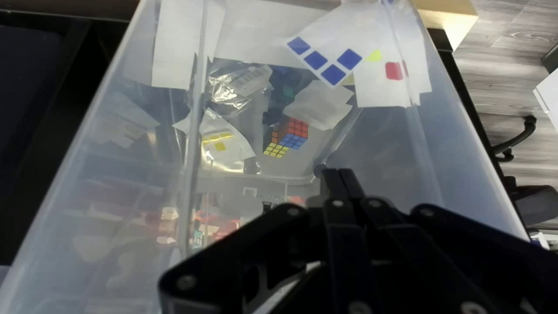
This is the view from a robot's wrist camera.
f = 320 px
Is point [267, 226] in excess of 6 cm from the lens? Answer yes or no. yes
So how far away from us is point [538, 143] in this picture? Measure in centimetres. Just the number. 214.8
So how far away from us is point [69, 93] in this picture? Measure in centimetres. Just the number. 28.4
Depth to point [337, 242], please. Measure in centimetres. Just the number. 9.5
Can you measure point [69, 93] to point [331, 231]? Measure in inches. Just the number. 11.2
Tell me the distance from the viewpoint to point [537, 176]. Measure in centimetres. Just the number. 253.8
